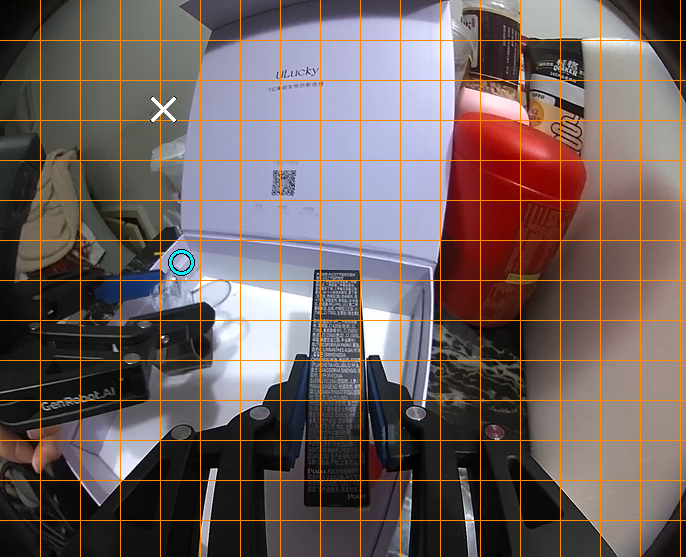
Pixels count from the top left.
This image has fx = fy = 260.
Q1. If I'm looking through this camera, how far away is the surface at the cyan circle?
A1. 219 millimetres

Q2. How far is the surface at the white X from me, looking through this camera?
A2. 372 millimetres

